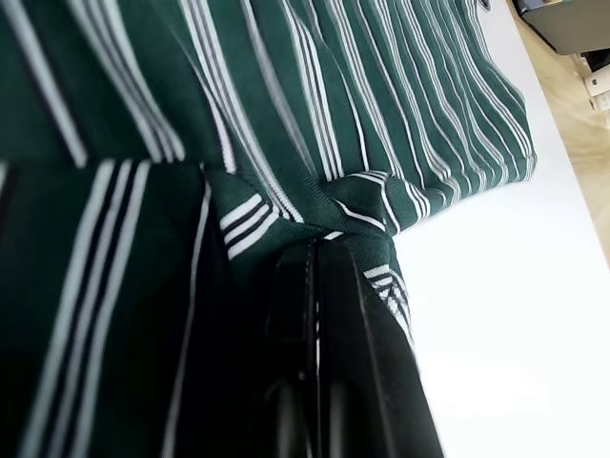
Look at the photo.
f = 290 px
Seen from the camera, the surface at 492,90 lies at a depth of 10.1 inches.
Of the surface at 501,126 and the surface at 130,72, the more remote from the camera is the surface at 501,126.
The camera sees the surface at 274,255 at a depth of 3.4 inches.
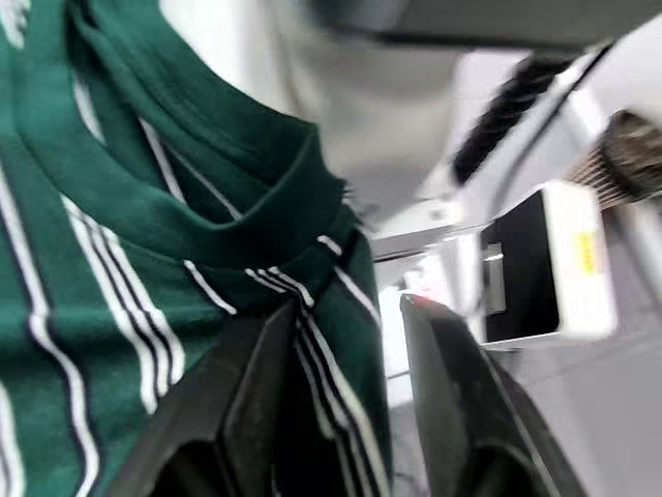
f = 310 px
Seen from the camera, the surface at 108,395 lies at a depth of 3.2 inches.
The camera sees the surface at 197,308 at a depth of 3.6 inches.
